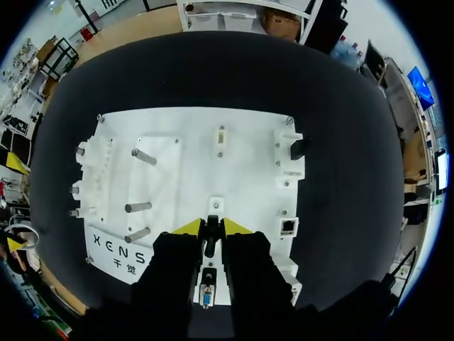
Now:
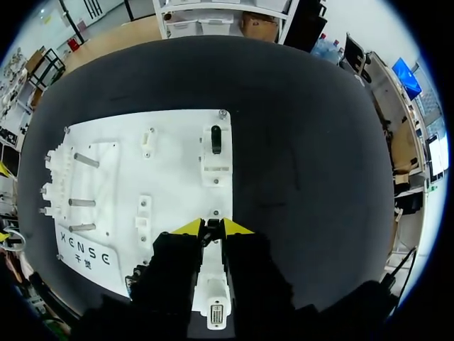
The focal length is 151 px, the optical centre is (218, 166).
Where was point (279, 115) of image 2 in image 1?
[329, 125]
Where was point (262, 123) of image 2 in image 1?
[317, 132]
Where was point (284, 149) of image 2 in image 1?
[333, 157]
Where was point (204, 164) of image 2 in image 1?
[283, 168]
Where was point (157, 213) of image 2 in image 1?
[229, 214]
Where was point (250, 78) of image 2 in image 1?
[303, 86]
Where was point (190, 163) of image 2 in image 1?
[263, 166]
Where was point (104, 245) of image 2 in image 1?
hidden
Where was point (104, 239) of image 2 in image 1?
hidden
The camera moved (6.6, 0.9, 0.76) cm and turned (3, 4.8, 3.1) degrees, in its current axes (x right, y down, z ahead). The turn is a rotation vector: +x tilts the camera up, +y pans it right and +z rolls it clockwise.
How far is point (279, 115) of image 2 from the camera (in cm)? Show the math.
Same point in image 1: (329, 125)
Lens distortion: too large to triangulate
Depth ≈ 18.5 cm
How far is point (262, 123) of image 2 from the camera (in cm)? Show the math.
Same point in image 1: (317, 132)
Lens distortion: too large to triangulate
Depth ≈ 18.1 cm
